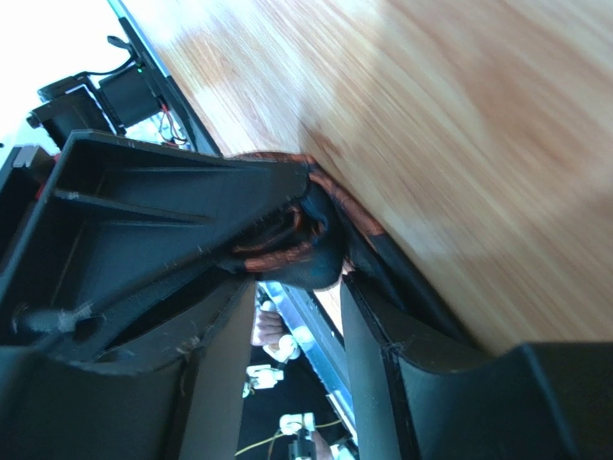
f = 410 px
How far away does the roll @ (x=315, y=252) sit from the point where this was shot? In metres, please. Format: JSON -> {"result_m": 0.135}
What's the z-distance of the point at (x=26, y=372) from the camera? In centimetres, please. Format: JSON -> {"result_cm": 3.3}
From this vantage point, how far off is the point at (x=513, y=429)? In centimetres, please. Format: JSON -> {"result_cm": 3.5}
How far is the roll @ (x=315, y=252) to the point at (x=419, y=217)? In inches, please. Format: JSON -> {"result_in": 1.9}
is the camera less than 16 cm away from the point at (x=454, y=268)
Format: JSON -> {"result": true}
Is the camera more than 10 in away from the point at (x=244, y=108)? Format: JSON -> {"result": false}
